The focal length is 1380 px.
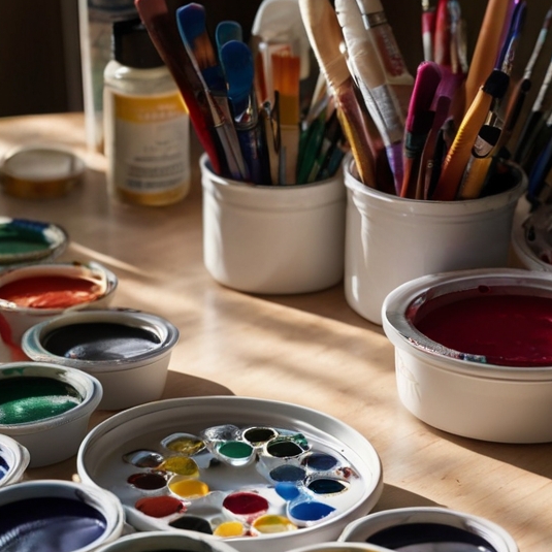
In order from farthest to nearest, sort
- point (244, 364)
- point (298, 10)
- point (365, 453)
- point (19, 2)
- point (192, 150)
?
point (19, 2) → point (192, 150) → point (298, 10) → point (244, 364) → point (365, 453)

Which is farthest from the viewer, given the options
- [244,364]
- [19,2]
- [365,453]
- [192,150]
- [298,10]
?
[19,2]

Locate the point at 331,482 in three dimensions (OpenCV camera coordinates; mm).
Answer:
(36, 133, 884)

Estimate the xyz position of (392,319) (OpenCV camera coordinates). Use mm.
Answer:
(84, 31, 999)

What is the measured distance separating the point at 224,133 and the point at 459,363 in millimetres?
310

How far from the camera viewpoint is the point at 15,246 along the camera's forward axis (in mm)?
1221

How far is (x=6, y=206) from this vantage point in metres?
1.36

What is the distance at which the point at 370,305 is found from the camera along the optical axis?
3.71 ft

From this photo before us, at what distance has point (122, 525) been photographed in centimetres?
79

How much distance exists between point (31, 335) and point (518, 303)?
0.37 metres

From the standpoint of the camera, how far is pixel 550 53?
104 inches

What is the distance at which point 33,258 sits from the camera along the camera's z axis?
1.18 metres

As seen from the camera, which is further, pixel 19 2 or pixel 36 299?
pixel 19 2

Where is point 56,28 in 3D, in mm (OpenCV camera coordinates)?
(-340, -383, 2153)

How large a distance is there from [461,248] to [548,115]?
0.20 metres

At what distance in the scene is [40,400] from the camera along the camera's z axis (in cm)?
95

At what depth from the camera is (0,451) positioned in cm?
87

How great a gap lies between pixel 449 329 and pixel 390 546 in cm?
26

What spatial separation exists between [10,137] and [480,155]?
675 millimetres

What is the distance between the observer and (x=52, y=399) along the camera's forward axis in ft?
3.11

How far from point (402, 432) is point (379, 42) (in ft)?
1.13

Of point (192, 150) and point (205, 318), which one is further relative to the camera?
point (192, 150)
